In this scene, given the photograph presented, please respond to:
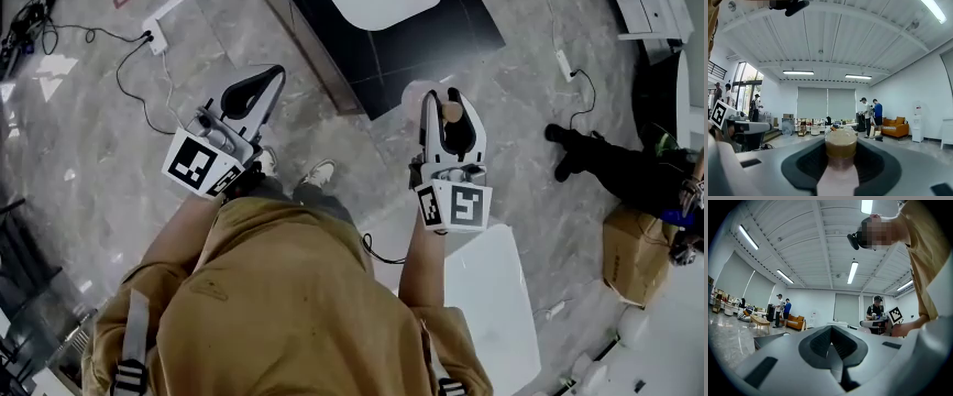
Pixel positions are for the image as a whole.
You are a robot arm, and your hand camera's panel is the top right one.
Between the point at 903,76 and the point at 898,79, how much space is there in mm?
237

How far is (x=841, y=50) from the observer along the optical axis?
2135 millimetres

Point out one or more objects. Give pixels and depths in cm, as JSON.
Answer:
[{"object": "tan rounded cap", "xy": [841, 147], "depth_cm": 7.9}]

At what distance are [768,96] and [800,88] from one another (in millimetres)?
1792

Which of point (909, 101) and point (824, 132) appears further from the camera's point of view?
point (824, 132)

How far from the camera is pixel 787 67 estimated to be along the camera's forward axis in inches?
119.64

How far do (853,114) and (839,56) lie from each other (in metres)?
3.280

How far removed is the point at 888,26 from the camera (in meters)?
0.998

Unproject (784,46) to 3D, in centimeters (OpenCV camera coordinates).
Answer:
(-131.4, -140.2, 192.5)

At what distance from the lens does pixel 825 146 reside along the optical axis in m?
0.089

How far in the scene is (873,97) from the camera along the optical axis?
438.7cm

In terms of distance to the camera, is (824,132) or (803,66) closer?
(803,66)

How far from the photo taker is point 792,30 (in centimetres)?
145.5

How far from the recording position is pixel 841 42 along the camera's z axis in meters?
1.832

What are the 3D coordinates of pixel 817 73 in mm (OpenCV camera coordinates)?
(-595, -1122, 3630)

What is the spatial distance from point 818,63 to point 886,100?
3426mm

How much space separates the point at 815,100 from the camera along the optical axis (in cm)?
457.3

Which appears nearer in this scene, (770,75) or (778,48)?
(778,48)
